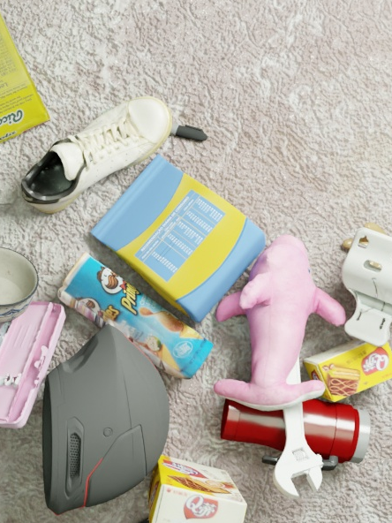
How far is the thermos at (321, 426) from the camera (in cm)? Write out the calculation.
Edge pixels: (222, 413), (368, 438)
Physical size across the view ≈ 21.0 cm
Size in the image = √((368 - 222)² + (438 - 413)²) = 148 px
Focal length ≈ 810 px
Distance = focal length × physical size / size in the image = 810 × 21.0 / 148 = 114.9 cm
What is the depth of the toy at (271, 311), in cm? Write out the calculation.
Edge pixels: (281, 234), (281, 409)
Physical size across the view ≈ 24.0 cm
Size in the image = 409 - 234 = 175 px
Distance = focal length × physical size / size in the image = 810 × 24.0 / 175 = 111.1 cm
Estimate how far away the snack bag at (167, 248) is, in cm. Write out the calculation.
Edge pixels: (127, 188), (235, 283)
Physical size across the view ≈ 20.5 cm
Size in the image = √((235 - 127)² + (283 - 188)²) = 144 px
Distance = focal length × physical size / size in the image = 810 × 20.5 / 144 = 115.3 cm
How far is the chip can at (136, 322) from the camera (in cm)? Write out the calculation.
Edge pixels: (68, 272), (201, 366)
Physical size across the view ≈ 23.3 cm
Size in the image = √((201 - 68)² + (366 - 272)²) = 163 px
Distance = focal length × physical size / size in the image = 810 × 23.3 / 163 = 115.8 cm
